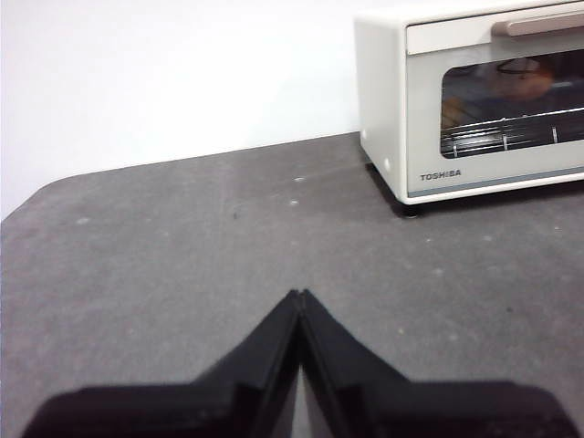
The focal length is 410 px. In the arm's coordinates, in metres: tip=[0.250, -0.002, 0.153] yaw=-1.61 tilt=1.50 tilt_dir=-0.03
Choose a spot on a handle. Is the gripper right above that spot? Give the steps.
Handle: at (548, 23)
Going straight down, the gripper lands: below the image
Error right in the image ≈ 0.208 m
Error up in the image ≈ 0.267 m
Image right, in the arm's axes = (cos(yaw), sin(yaw)) = (cos(-1.61), sin(-1.61)) = (-0.039, -0.999)
Image up, in the arm's axes = (-sin(yaw), cos(yaw)) = (0.999, -0.039)
Move = error right * image right + error up * image up = 0.208 * (-0.039, -0.999) + 0.267 * (0.999, -0.039) = (0.259, -0.218) m
Goal = tip + move = (0.250, -0.002) + (0.259, -0.218) = (0.509, -0.220) m
Length of the move = sqrt(0.259^2 + (-0.218)^2) = 0.339 m
Lined up (within 0.02 m)? 0.339 >= 0.02, so no
